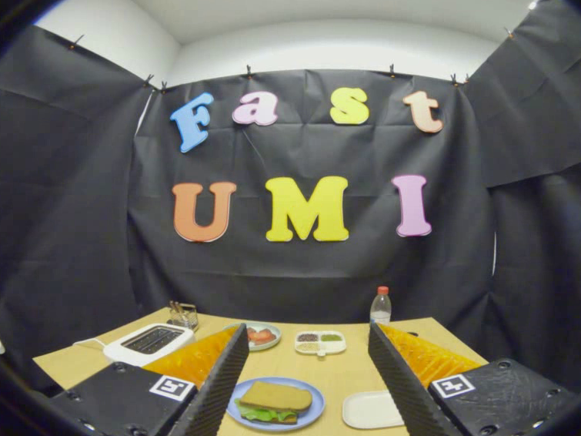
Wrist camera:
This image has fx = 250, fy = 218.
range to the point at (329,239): 41 inches
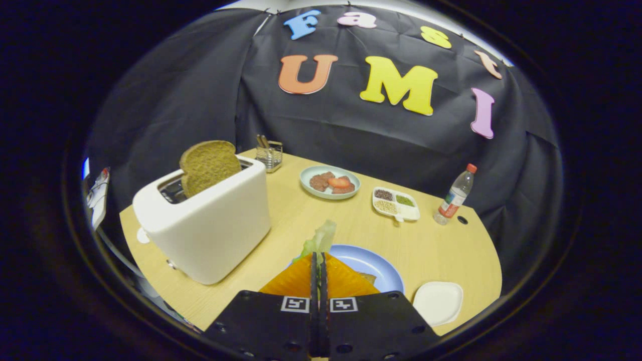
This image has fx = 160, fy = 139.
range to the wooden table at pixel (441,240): 14 inches
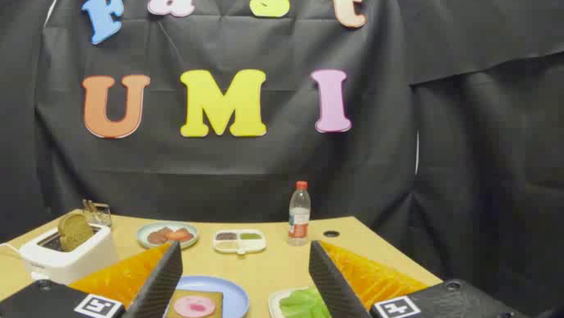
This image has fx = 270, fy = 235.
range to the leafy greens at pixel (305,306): 17 inches
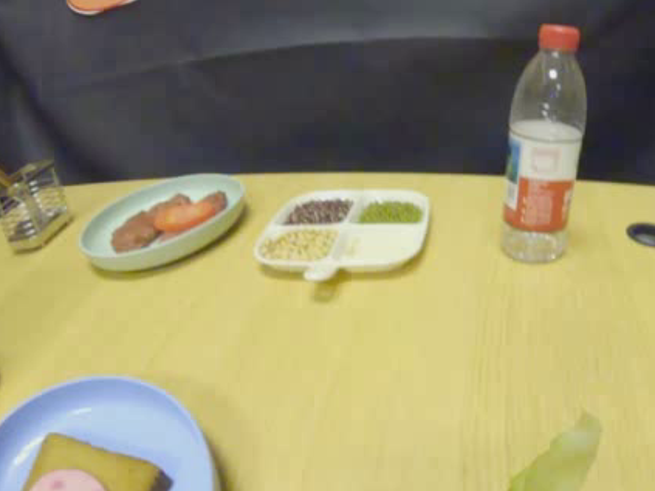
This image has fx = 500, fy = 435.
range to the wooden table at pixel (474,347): 13 inches
